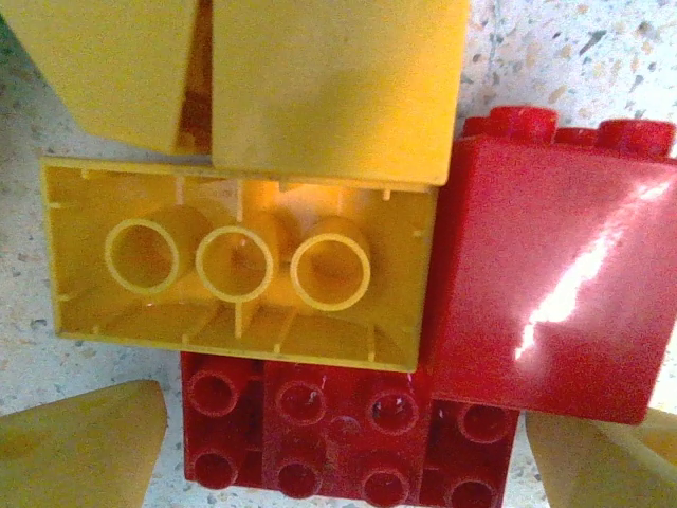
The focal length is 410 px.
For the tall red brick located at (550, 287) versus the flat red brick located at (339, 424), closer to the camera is the tall red brick.
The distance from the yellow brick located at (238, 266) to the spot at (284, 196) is 1.7 cm.
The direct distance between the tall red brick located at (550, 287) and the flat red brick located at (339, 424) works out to 4.5 cm.
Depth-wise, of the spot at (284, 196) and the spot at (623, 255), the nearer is the spot at (623, 255).
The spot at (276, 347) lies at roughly 7.0 cm from the camera.
